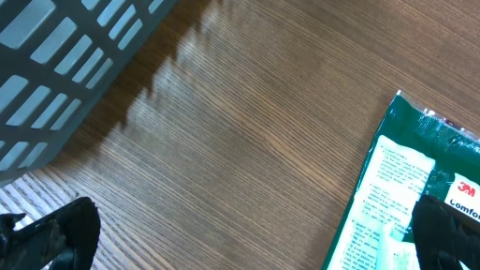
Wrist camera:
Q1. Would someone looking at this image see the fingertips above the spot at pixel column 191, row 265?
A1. yes

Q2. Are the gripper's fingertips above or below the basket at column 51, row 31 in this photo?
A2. below

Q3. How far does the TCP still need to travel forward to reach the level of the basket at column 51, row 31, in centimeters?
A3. 8.1 centimeters

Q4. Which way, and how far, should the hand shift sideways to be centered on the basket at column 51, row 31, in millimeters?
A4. 103 millimeters to the left

